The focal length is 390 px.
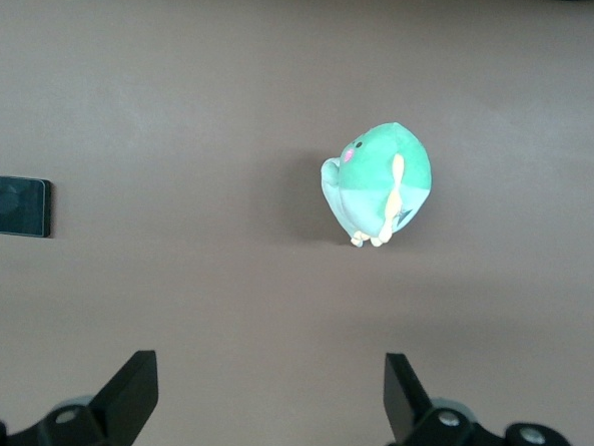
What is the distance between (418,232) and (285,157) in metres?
0.23

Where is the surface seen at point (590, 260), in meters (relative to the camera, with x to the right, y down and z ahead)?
(0.461, 0.058, 0.600)

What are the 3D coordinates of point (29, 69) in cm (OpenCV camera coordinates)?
(-38.4, -22.0, 55.3)

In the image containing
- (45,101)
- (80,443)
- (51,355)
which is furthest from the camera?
(51,355)

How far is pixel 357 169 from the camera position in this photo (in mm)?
418

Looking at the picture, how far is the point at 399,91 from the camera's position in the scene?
0.57 meters

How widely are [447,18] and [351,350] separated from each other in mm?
519

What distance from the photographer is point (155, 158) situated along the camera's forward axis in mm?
570

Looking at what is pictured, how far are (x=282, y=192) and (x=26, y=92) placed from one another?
0.40 meters

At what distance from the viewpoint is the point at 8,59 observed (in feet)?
1.81

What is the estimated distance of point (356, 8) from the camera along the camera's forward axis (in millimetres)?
555

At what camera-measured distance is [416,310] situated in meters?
0.60

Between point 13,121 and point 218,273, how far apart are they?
0.37 metres

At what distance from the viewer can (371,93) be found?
1.863ft

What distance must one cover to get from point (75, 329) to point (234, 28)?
1.673 feet

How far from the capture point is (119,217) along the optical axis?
0.58 meters

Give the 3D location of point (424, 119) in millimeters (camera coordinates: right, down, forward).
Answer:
(189, -154, 573)

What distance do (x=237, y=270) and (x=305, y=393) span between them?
224mm

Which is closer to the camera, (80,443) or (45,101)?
(80,443)

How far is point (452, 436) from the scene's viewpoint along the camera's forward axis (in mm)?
98

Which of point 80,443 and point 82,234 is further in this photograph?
point 82,234

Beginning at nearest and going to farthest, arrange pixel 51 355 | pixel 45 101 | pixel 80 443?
1. pixel 80 443
2. pixel 45 101
3. pixel 51 355
